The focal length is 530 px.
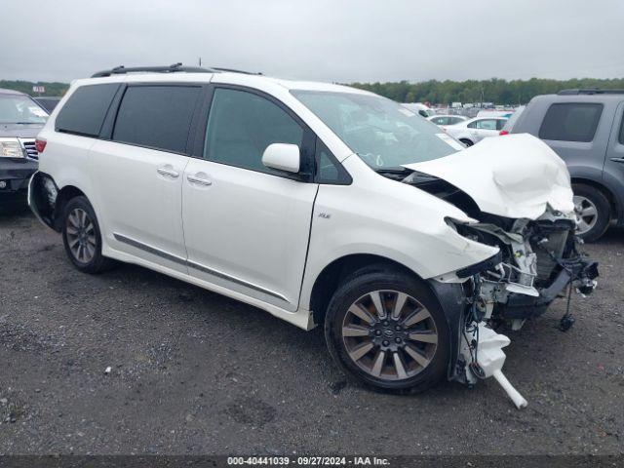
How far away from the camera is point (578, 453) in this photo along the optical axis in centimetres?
271

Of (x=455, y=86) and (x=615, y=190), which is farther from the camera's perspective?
(x=455, y=86)

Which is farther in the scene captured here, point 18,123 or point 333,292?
point 18,123

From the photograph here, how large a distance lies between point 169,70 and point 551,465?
4.03 metres

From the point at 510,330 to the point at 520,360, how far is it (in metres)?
0.41

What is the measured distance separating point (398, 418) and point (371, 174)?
1.42m

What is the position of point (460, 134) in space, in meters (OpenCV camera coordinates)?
(4.65, -3.12, 16.69)

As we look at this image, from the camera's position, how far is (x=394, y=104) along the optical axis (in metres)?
4.48

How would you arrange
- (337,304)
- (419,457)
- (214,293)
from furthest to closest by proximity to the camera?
(214,293), (337,304), (419,457)

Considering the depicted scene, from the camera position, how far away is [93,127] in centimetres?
483

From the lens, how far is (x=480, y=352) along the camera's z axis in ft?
10.0

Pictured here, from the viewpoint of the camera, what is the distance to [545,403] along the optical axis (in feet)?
10.3

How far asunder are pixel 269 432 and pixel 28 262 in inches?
154

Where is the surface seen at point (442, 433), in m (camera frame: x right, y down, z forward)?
(0.70, 1.08, 2.89)

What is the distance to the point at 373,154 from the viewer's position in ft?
11.5

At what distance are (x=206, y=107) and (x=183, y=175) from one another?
1.77 ft

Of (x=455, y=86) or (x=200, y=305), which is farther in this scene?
(x=455, y=86)

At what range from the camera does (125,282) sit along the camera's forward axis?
16.4 feet

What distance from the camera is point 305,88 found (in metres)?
3.84

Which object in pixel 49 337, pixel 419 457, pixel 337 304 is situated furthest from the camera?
pixel 49 337

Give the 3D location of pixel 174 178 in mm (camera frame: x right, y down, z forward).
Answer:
(-1024, -409, 3963)

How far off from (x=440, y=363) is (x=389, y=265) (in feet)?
2.04

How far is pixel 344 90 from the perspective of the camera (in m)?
4.27
